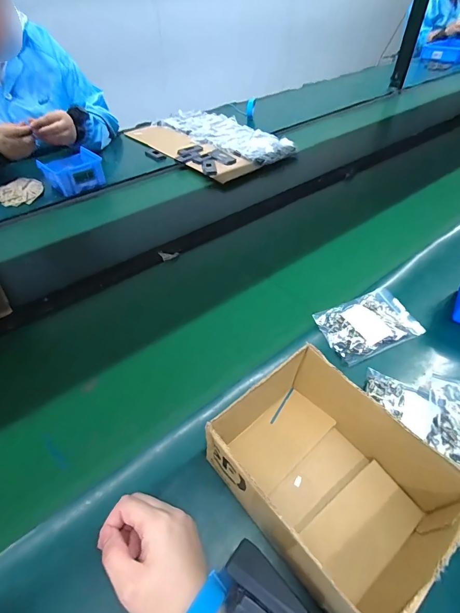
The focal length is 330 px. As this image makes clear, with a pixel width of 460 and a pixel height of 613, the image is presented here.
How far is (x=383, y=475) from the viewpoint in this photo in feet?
1.192

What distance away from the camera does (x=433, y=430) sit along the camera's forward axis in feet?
1.314

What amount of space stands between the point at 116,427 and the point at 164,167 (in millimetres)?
739

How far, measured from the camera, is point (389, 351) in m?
0.490

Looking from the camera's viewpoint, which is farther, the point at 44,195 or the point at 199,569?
the point at 44,195

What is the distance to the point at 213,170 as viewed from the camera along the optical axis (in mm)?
898

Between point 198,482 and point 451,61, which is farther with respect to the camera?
point 451,61

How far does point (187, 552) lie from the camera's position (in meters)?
0.283

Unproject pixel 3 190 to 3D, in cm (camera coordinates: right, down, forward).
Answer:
(-57.6, -29.5, 84.3)

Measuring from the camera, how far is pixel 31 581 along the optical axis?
30.0 centimetres

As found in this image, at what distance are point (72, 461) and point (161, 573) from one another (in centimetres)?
18.5

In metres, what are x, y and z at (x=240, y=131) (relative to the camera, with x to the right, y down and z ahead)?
(0.033, -0.569, 1.081)

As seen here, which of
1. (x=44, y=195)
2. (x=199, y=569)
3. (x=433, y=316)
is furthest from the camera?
(x=44, y=195)

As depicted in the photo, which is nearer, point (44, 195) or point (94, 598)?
point (94, 598)

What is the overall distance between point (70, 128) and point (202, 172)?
36.9 cm

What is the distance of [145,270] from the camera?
0.629m

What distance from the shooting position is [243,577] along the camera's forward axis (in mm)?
267

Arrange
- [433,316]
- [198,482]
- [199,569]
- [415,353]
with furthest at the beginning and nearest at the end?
[433,316] > [415,353] > [198,482] > [199,569]

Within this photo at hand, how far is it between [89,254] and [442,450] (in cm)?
76.6

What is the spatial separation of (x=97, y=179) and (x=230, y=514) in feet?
2.655

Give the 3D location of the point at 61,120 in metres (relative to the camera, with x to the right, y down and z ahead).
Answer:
(-0.428, -0.471, 0.840)

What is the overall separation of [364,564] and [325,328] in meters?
0.285

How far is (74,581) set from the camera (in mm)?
306
